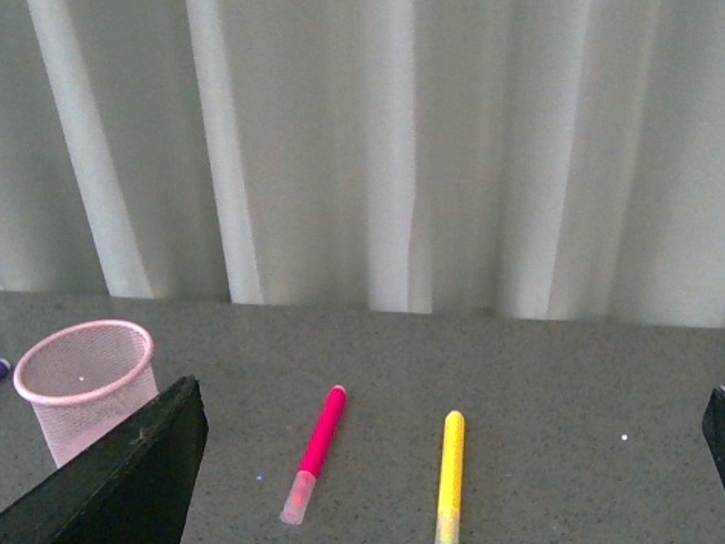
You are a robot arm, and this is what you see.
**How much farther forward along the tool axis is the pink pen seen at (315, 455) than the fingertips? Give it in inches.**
9.7

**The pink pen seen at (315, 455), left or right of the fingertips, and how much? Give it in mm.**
left 69

